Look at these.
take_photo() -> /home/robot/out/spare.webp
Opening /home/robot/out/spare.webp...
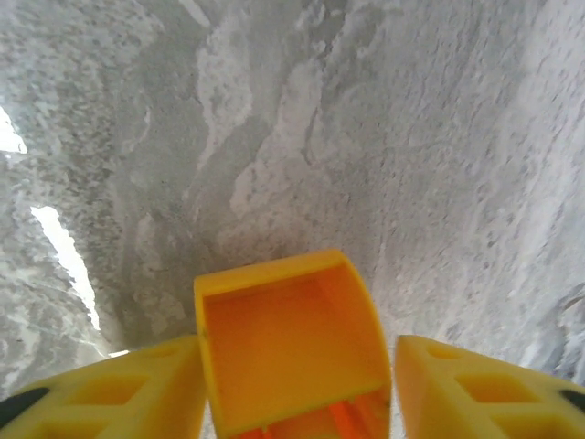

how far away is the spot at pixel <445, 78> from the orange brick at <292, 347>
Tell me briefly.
Looks like 3.0 inches.
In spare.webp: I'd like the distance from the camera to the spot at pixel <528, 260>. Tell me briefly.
Looks like 5.0 inches.
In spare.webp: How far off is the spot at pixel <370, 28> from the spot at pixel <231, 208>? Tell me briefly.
2.1 inches or so.
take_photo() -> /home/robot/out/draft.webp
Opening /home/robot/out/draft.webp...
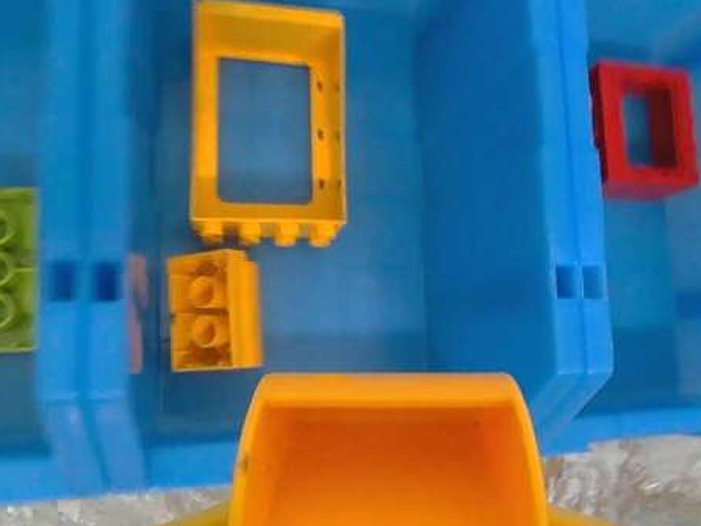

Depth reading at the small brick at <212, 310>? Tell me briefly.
Approximately 10.0 inches.
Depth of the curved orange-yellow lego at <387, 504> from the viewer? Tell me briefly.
Maybe 2.9 inches.
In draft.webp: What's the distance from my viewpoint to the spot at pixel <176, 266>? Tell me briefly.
Roughly 10.0 inches from the viewpoint.
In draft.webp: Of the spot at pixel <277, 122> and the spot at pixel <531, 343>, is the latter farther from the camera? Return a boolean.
False
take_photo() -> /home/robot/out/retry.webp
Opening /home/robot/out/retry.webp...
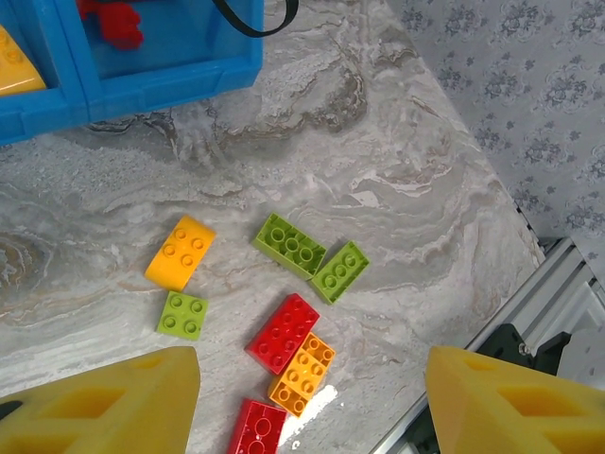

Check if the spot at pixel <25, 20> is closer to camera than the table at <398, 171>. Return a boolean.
True
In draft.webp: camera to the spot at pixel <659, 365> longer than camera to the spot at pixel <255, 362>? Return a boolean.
True
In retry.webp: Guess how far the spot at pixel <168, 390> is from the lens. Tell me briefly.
The spot at pixel <168, 390> sits about 3.0 inches away.
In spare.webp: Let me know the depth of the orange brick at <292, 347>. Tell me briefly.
Roughly 3.0 inches.
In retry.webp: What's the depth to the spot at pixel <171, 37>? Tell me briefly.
The depth is 14.6 inches.
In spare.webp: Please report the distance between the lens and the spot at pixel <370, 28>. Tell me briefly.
Maybe 3.2 inches.
